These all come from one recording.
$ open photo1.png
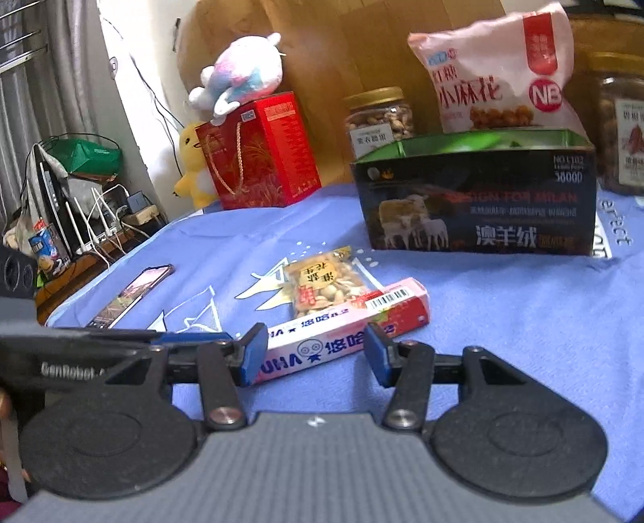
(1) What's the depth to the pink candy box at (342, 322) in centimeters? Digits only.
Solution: 16.6
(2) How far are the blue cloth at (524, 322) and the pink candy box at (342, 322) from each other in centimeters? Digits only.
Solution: 10.8
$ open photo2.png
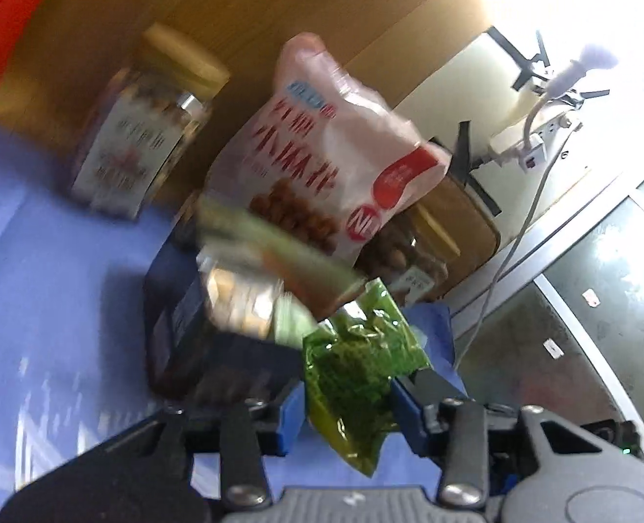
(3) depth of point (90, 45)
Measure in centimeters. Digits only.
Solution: 25.2
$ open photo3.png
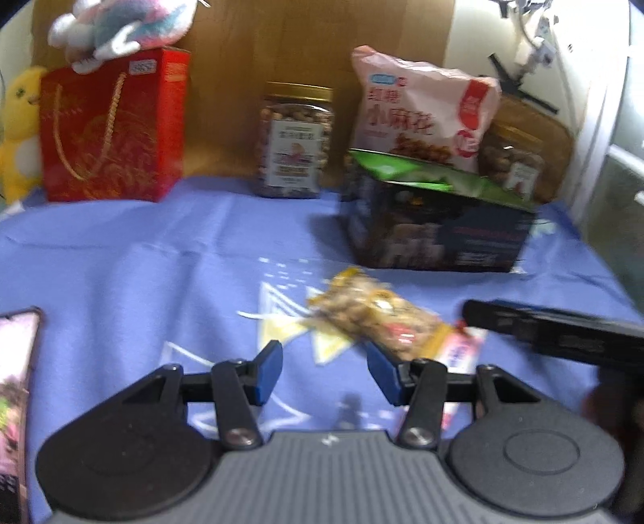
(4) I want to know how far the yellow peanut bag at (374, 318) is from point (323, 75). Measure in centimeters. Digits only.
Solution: 38.3
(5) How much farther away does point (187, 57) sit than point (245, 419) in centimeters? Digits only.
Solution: 23.0
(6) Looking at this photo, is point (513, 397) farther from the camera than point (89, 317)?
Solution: No.
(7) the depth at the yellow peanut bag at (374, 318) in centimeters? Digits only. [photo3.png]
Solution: 19.6
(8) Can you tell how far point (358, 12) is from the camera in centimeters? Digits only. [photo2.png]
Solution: 31.3
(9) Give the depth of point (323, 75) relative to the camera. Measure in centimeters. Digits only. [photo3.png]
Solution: 38.2
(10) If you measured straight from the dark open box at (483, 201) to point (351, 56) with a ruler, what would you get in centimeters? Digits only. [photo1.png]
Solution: 38.9
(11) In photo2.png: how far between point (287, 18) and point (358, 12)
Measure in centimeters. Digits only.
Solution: 7.2
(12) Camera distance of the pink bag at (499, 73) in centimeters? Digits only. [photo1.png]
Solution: 25.9
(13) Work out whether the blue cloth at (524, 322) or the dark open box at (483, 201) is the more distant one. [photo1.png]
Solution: dark open box
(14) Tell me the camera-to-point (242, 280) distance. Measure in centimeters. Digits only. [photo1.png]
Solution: 30.2
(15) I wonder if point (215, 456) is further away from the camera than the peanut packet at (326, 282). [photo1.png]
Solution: No.
